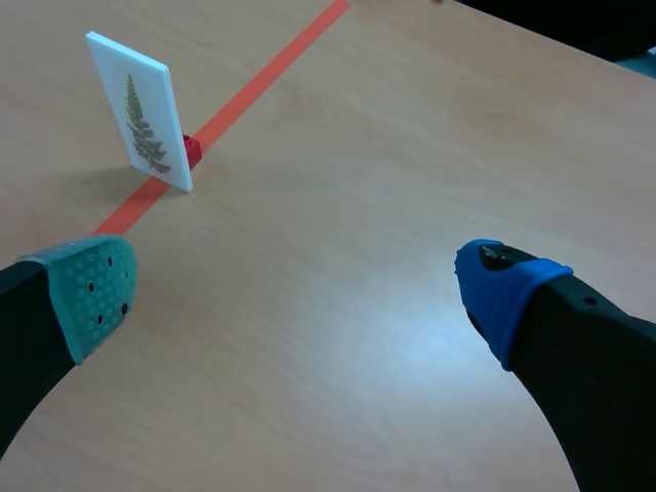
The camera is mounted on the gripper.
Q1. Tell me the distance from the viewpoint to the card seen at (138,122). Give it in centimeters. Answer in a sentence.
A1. The card seen at (138,122) sits about 29.0 centimeters away.

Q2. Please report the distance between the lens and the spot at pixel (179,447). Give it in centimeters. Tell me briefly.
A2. Roughly 24.8 centimeters.

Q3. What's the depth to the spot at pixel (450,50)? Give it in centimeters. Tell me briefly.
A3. Somewhere near 47.6 centimeters.

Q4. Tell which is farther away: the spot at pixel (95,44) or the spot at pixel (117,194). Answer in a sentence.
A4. The spot at pixel (117,194) is further.

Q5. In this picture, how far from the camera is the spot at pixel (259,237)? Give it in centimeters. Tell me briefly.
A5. Looks like 32.6 centimeters.

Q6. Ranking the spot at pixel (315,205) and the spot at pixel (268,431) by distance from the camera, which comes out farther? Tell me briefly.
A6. the spot at pixel (315,205)

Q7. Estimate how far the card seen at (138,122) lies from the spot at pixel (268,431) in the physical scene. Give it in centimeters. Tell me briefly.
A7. Estimated: 23.4 centimeters.

